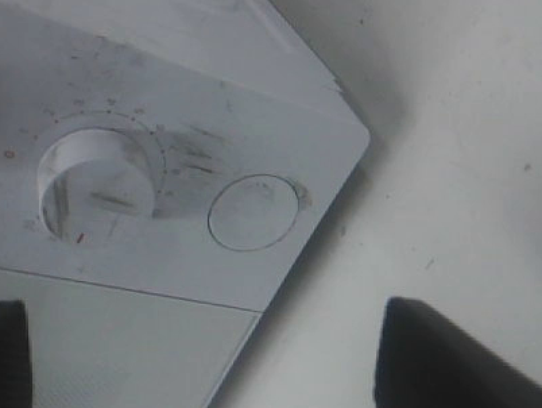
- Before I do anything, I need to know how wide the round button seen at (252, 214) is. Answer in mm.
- About 34 millimetres across.
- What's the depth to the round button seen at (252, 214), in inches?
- I'd estimate 9.9 inches.
